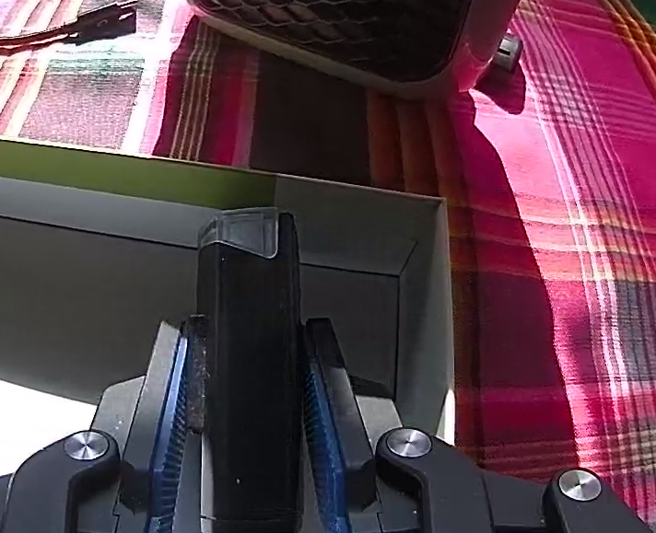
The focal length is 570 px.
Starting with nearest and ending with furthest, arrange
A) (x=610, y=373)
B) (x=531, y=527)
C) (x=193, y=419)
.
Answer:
1. (x=531, y=527)
2. (x=193, y=419)
3. (x=610, y=373)

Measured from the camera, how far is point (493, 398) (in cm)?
14.4

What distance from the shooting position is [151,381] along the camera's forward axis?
0.095 meters

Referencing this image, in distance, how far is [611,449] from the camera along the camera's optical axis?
140mm

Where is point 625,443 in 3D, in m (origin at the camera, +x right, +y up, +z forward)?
(0.086, -0.052, 0.142)

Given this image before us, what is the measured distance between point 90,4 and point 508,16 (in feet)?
0.523

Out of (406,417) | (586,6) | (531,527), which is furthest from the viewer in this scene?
(586,6)

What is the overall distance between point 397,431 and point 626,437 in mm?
96

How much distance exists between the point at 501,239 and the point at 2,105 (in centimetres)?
17.0

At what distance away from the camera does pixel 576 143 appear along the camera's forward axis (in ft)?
0.648

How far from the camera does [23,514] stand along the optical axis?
62 mm

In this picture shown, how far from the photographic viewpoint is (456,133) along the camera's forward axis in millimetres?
188

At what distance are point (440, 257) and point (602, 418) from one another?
2.97 inches

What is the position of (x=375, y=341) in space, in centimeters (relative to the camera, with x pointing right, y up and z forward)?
(1.2, -1.9, 14.3)

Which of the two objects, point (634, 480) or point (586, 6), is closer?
point (634, 480)

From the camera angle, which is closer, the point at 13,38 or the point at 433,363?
the point at 433,363

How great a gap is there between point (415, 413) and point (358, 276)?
0.043m

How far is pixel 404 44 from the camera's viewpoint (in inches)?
6.25

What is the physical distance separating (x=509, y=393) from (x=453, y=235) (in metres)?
0.049

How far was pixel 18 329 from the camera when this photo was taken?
0.129 m

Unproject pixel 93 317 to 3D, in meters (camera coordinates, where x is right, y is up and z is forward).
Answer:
(-0.058, -0.014, 0.134)

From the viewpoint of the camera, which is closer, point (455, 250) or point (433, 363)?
point (433, 363)

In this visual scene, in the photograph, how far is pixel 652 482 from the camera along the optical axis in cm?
13.7
